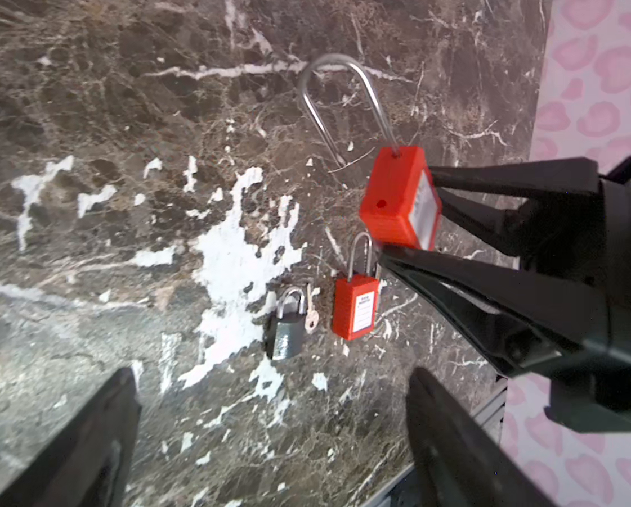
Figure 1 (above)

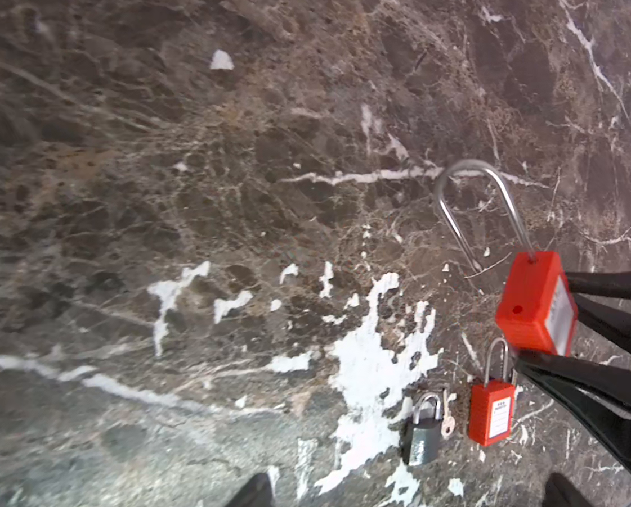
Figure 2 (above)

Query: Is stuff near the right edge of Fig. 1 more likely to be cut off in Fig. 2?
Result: Yes.
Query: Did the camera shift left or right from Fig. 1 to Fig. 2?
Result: Left.
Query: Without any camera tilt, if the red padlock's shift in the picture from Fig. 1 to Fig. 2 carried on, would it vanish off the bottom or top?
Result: Bottom.
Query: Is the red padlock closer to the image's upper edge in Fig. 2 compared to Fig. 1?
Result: No.
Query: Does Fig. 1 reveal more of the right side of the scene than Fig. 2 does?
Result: Yes.
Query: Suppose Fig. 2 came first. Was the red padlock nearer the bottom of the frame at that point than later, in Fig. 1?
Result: Yes.
